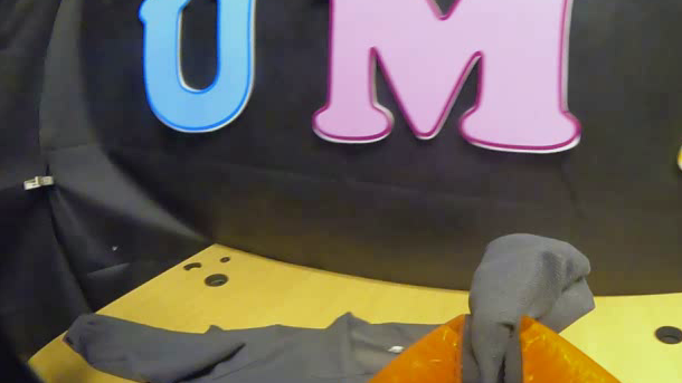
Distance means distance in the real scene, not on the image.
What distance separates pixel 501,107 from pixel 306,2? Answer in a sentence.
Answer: Going straight from pixel 501,107 to pixel 306,2 covers 31.7 centimeters.
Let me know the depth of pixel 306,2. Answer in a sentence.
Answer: The camera sees pixel 306,2 at a depth of 44.1 centimeters.
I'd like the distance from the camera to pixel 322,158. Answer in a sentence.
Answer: Pixel 322,158 has a depth from the camera of 54.0 centimeters.
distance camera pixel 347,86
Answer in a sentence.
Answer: Pixel 347,86 sits 46.4 centimeters from the camera.
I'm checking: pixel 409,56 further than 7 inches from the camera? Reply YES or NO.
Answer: YES
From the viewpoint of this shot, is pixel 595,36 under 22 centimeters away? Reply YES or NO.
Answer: NO
